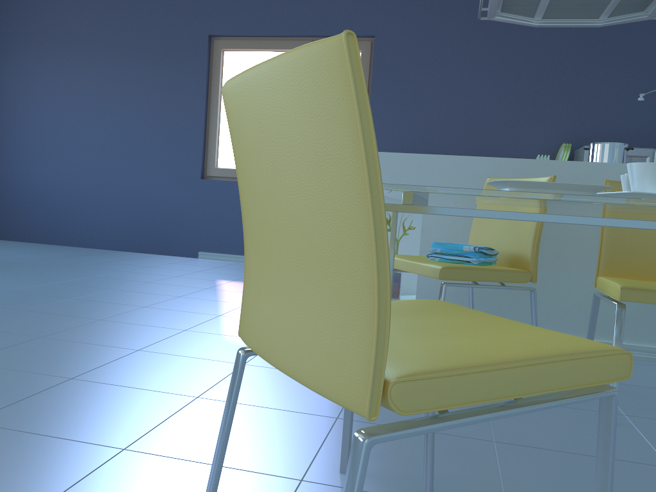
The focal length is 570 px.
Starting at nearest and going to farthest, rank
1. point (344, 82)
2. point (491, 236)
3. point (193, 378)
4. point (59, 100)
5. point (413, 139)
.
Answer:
point (344, 82) < point (193, 378) < point (491, 236) < point (413, 139) < point (59, 100)

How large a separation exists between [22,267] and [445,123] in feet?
10.8

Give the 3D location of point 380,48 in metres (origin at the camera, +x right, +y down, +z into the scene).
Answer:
(0.43, -1.63, 4.68)

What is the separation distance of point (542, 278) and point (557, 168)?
465mm

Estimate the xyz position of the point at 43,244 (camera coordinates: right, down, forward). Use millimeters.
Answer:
(-2720, -15, 5426)

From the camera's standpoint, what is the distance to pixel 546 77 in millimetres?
4413

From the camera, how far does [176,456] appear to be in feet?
3.88

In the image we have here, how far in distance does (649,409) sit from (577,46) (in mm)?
3457

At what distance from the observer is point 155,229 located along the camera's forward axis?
520 cm

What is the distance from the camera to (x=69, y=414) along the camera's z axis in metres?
1.36

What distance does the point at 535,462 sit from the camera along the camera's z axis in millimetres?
1276

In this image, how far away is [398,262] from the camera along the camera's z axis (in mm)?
1969

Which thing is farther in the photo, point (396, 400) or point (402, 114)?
point (402, 114)

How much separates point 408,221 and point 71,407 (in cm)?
187

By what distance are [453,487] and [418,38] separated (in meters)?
4.12

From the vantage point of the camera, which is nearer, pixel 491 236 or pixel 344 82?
pixel 344 82

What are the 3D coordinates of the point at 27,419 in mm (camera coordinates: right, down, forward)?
(-695, 403, 1315)

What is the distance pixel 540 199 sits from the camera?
3.37 ft

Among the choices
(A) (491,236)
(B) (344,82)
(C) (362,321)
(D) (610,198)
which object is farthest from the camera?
(A) (491,236)

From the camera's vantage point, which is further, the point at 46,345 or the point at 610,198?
the point at 46,345

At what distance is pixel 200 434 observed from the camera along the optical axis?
1.30 meters

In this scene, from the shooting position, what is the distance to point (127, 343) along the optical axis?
80.8 inches

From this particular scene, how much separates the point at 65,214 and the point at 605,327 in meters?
4.78
